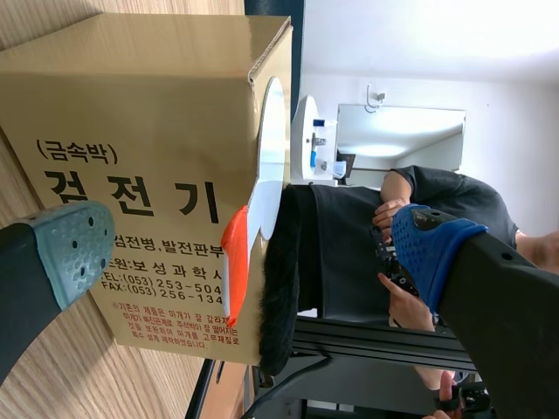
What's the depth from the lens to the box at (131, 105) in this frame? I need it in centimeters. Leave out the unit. 11.3
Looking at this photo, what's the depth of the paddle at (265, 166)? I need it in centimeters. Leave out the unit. 12.7
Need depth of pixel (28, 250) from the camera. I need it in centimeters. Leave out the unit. 8.0
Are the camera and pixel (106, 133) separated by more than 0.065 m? yes
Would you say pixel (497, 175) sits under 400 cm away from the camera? yes
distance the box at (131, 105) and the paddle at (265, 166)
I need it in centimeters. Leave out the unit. 5.0
